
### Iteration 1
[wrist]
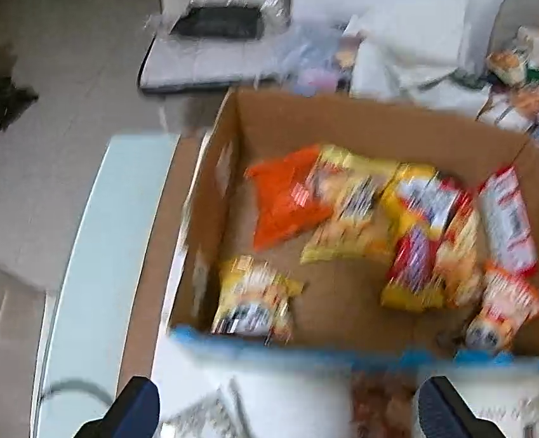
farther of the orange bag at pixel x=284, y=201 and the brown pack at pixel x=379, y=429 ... orange bag
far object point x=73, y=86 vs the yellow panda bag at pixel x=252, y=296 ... point x=73, y=86
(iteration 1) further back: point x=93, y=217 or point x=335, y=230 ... point x=93, y=217

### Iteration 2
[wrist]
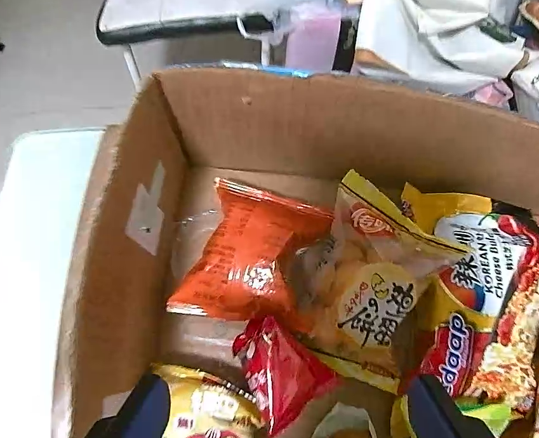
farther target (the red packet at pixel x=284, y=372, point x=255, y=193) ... point x=255, y=193
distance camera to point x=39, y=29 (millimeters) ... 1353
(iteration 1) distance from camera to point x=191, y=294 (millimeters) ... 305
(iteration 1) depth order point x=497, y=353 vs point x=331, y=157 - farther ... point x=331, y=157
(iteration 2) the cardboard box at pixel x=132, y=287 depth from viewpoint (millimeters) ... 207
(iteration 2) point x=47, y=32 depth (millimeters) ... 1342
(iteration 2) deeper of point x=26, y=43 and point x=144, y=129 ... point x=26, y=43
